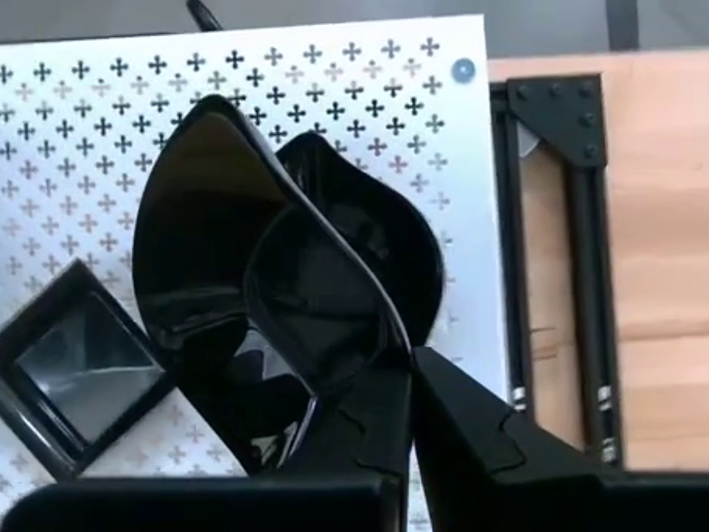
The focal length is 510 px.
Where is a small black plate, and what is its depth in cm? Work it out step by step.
Position in the image: (69, 377)
Opposite edges: (9, 427), (131, 318)
Size in pixels = √((131 - 9)² + (427 - 318)²) = 164 px
Physical size ≈ 6.3 cm
Depth = focal length × physical size / size in pixels = 510 × 6.3 / 164 = 19.6 cm
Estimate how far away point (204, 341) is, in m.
0.129
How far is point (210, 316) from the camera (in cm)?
12.8
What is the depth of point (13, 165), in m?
0.208
